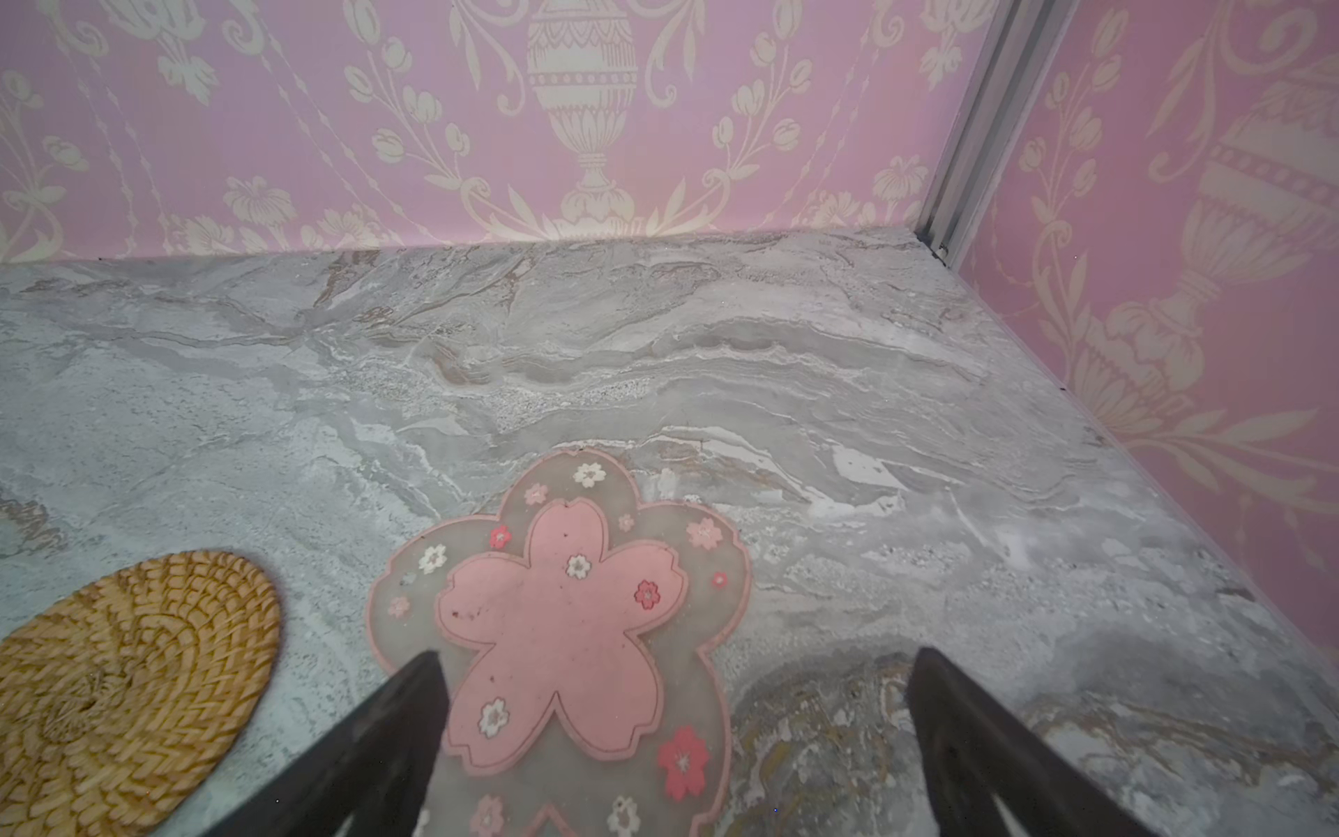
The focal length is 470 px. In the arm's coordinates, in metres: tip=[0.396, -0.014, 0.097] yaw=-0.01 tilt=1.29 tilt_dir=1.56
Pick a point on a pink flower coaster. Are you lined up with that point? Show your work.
Pink flower coaster: pixel (574, 600)
Spot straight below the gripper: (668, 782)
Error right in the image: about -0.039 m
Error up in the image: about 0.057 m
Image right, in the arm's axes = (cos(yaw), sin(yaw)) = (cos(-0.01), sin(-0.01)) = (1.000, -0.010)
Image up, in the arm's axes = (-sin(yaw), cos(yaw)) = (0.010, 1.000)
Move = error right * image right + error up * image up = -0.039 * (1.000, -0.010) + 0.057 * (0.010, 1.000) = (-0.038, 0.057) m
Goal = tip + move = (0.396, -0.014) + (-0.038, 0.057) = (0.358, 0.043) m
Distance to move = sqrt((-0.038)^2 + 0.057^2) = 0.069 m
Lined up (within 0.02 m)? 0.069 >= 0.02, so no
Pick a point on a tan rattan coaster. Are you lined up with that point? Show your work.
Tan rattan coaster: pixel (137, 672)
Spot straight below the gripper: (668, 782)
Error right in the image: about -0.191 m
Error up in the image: about 0.031 m
Image right, in the arm's axes = (cos(yaw), sin(yaw)) = (cos(-0.01), sin(-0.01)) = (1.000, -0.010)
Image up, in the arm's axes = (-sin(yaw), cos(yaw)) = (0.010, 1.000)
Move = error right * image right + error up * image up = -0.191 * (1.000, -0.010) + 0.031 * (0.010, 1.000) = (-0.191, 0.033) m
Goal = tip + move = (0.396, -0.014) + (-0.191, 0.033) = (0.205, 0.019) m
Distance to move = sqrt((-0.191)^2 + 0.033^2) = 0.194 m
Lined up (within 0.02 m)? 0.194 >= 0.02, so no
